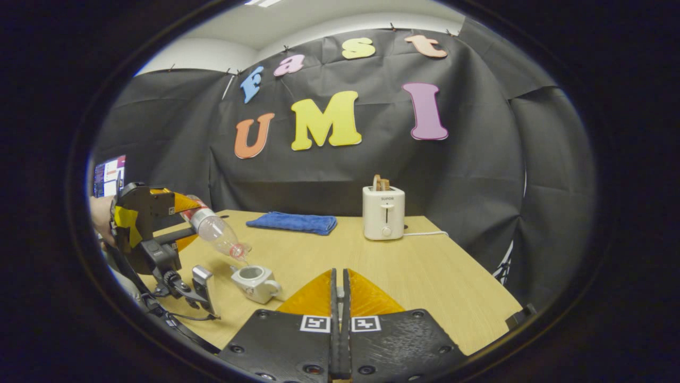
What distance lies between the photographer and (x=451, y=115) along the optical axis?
546mm

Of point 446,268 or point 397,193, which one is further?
point 397,193

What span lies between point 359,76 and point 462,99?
529 mm

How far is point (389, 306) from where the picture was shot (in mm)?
83

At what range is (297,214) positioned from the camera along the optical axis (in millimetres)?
955

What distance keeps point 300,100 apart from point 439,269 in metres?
1.069

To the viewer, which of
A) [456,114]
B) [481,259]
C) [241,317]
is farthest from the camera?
[481,259]

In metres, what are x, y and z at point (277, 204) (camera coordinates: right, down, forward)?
(-0.352, -0.025, 0.981)

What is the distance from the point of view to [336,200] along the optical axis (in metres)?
0.856

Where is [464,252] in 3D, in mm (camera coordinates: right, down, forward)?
(360, 142, 387)

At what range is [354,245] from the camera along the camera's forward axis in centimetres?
52.3

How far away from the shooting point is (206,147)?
108.2 cm

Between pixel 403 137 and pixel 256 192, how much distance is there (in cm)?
90.3

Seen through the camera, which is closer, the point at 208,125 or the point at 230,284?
the point at 230,284

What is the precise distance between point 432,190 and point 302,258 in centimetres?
62.2

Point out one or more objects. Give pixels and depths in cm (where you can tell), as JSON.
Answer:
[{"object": "white toaster", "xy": [383, 211], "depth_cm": 51.1}, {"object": "white teapot", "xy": [256, 282], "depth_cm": 22.4}, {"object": "folded blue towel", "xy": [291, 222], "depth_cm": 68.5}, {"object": "monitor", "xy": [109, 175]}, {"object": "bottle", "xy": [215, 231]}, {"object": "wooden table", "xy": [425, 276], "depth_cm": 31.3}]

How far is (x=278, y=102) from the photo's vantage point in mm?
867

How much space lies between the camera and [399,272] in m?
0.347
